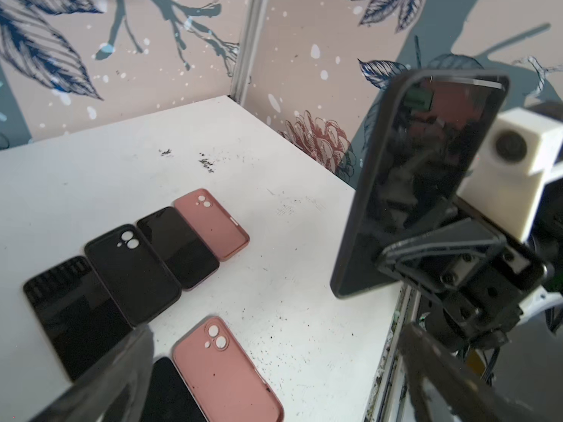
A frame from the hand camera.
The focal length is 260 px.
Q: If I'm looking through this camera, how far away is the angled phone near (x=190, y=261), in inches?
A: I'd say 16.5 in.
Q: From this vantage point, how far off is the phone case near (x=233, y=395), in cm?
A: Estimated at 32.3 cm.
